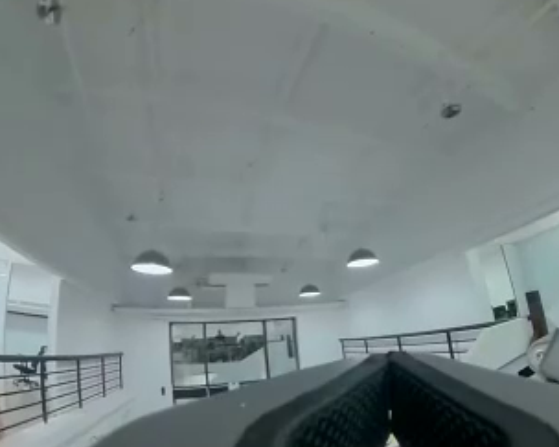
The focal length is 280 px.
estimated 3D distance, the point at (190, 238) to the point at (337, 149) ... 372 centimeters
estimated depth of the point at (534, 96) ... 228 centimeters
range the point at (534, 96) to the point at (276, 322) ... 752 centimeters
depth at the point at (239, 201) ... 490 centimeters
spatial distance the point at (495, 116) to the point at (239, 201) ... 423 centimeters
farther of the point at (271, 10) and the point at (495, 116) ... the point at (495, 116)
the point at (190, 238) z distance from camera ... 601 centimeters
